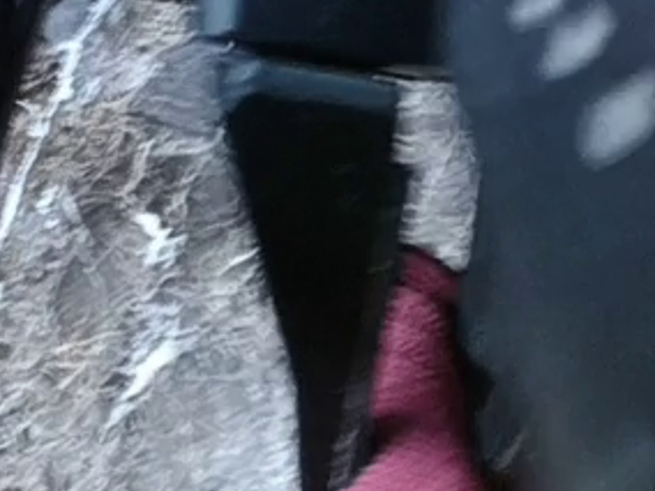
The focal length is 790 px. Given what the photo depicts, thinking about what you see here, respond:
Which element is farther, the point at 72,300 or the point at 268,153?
the point at 72,300

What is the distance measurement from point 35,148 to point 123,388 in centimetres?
15.1

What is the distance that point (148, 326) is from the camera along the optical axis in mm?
209

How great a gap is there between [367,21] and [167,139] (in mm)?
196

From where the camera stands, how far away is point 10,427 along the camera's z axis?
0.688ft

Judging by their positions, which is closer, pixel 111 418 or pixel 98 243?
pixel 111 418

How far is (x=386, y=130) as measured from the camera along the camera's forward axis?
7.8 centimetres

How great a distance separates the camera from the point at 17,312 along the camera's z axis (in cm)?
24.2

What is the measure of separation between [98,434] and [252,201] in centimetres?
13.2

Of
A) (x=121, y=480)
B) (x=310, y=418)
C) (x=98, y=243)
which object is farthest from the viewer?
(x=98, y=243)

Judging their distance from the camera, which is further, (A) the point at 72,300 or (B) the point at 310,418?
(A) the point at 72,300

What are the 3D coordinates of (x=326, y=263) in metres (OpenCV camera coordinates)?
(0.000, 0.002, 0.087)

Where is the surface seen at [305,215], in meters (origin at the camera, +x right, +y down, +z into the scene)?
(-0.002, -0.003, 0.083)

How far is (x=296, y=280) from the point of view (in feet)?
0.288

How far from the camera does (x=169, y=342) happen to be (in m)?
0.201

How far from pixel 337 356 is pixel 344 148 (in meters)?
0.027

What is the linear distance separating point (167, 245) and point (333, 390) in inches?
5.45

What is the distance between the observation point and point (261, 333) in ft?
0.616

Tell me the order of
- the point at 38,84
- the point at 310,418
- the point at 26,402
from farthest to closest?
the point at 38,84, the point at 26,402, the point at 310,418

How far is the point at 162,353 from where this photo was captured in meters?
0.199

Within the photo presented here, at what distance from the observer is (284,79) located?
0.075 m

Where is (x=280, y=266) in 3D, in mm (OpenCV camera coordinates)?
(-5, 2, 87)
